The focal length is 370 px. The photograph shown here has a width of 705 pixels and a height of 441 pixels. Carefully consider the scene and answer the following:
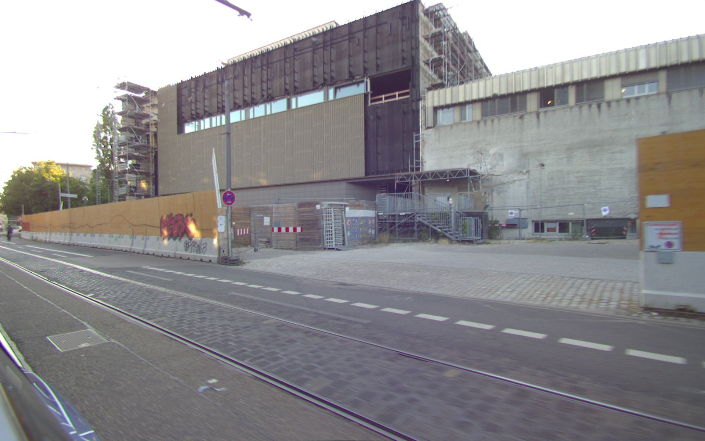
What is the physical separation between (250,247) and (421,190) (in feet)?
48.5

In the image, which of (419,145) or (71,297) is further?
(419,145)

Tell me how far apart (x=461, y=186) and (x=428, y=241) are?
9.30 m

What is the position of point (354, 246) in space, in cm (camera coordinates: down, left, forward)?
(146, -39, 2045)

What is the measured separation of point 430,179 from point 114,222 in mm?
22439

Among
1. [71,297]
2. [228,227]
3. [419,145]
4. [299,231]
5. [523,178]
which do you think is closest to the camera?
[71,297]

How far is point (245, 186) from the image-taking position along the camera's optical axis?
133 ft

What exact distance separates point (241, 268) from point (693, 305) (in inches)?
497

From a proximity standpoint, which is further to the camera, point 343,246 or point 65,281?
point 343,246

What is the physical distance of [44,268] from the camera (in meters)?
13.5

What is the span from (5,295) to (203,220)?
26.5ft

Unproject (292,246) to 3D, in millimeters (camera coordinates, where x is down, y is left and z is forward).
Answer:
(1450, 2987, 20172)

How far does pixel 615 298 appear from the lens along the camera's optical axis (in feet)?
23.7

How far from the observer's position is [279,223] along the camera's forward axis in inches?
823

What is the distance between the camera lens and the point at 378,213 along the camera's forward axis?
74.7 feet

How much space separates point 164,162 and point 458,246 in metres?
42.6

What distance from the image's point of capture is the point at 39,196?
6155 cm

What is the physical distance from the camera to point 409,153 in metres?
30.3

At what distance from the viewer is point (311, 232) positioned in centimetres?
1933

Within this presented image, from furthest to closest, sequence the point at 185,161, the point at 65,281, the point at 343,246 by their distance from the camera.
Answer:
1. the point at 185,161
2. the point at 343,246
3. the point at 65,281

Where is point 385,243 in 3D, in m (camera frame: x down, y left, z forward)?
(1.39, -2.30, 21.72)

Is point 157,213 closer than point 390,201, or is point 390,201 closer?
point 157,213

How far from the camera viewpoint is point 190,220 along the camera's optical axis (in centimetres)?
1675
